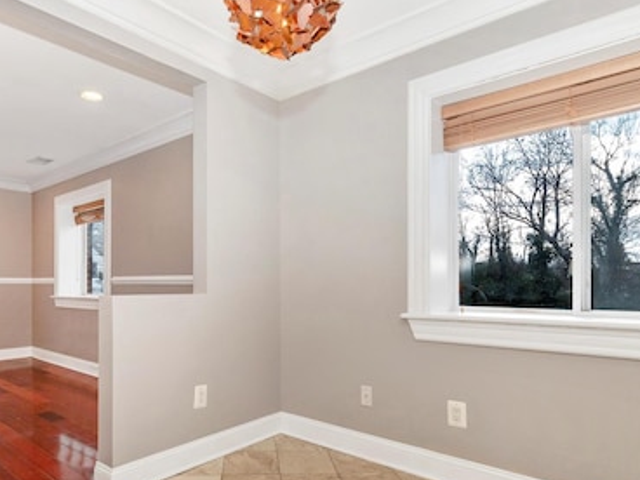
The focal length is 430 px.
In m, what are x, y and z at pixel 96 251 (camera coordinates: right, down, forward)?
(-2.65, 0.14, 4.80)

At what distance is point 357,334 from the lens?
2.60 meters

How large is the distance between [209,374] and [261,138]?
5.05 feet

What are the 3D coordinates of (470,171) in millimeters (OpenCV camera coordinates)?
(806, -361, 2597)

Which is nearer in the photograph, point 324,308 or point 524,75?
point 524,75

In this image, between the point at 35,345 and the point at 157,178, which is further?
the point at 35,345

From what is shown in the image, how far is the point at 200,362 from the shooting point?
2.38m

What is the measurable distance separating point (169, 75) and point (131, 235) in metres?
2.06

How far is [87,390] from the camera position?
3.74m

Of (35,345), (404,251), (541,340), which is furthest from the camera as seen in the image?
(35,345)

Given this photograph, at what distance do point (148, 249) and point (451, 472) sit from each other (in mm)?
2963

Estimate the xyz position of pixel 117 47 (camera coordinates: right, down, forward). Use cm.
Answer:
(-103, -95, 215)

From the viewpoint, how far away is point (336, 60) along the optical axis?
9.03 feet

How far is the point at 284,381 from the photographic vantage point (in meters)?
2.86

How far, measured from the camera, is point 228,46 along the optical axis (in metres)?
2.59

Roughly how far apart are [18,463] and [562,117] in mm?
3330

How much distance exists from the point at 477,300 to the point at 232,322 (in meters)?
1.41

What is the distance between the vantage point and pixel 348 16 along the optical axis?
245 centimetres

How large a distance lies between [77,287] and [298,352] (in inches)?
143

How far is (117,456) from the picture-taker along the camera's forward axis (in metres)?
1.93

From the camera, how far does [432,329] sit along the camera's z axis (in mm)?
2338

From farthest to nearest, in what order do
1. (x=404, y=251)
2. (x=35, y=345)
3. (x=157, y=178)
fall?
(x=35, y=345) → (x=157, y=178) → (x=404, y=251)

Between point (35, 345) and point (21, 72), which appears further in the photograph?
point (35, 345)
